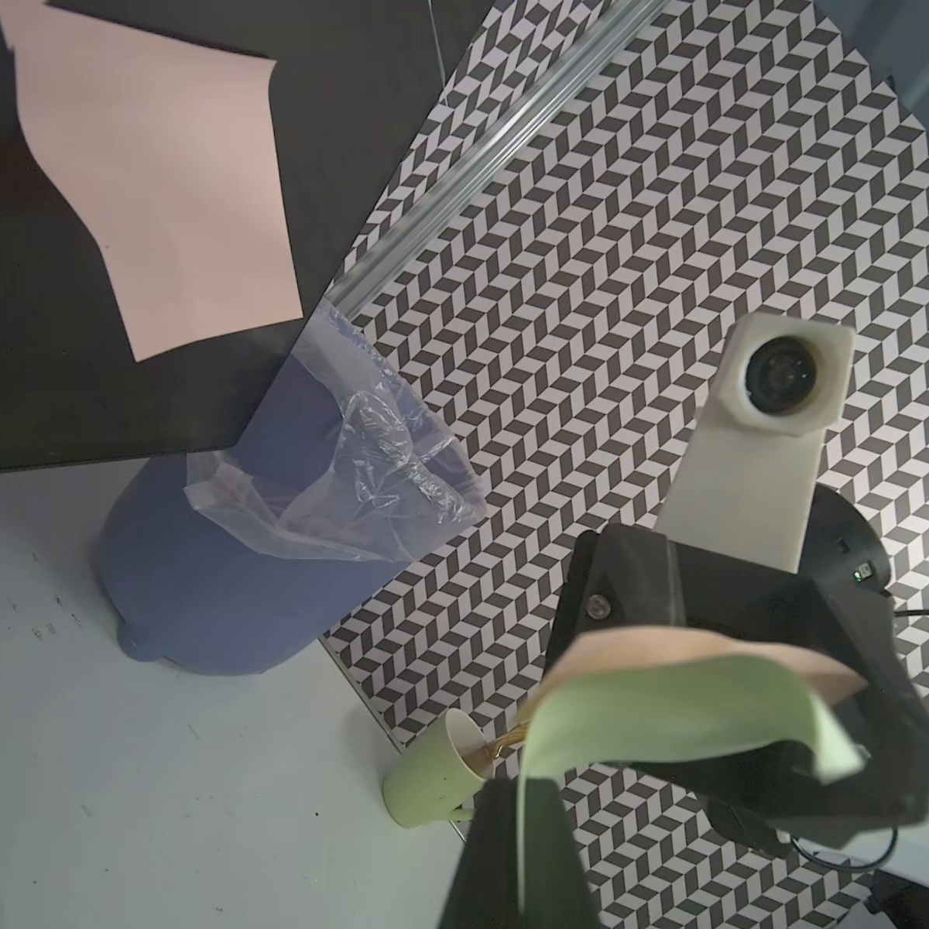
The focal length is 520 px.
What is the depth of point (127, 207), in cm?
14.4
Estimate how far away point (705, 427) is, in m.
0.175
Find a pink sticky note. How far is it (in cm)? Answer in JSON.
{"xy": [145, 114], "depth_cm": 13.9}
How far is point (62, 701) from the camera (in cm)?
35.6
